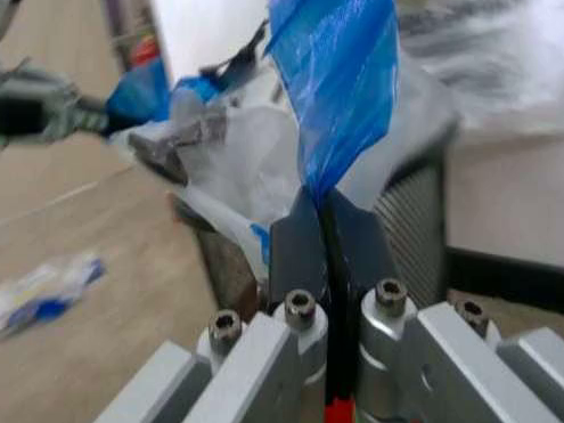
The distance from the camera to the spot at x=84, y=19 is 6.5 ft.
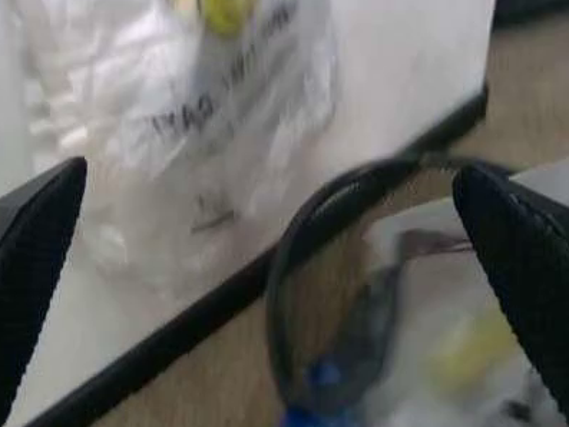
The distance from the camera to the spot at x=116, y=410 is 1.8 ft.
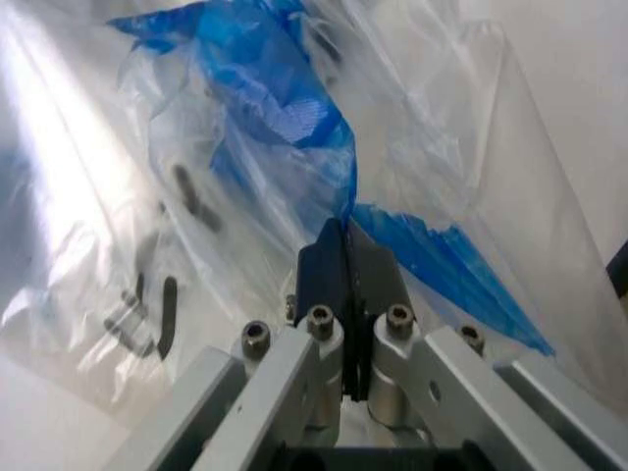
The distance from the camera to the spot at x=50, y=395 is 0.7 ft.
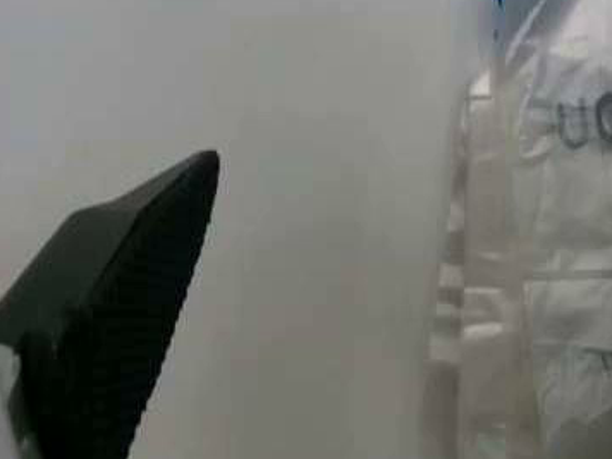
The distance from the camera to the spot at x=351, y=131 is 1.5 ft.
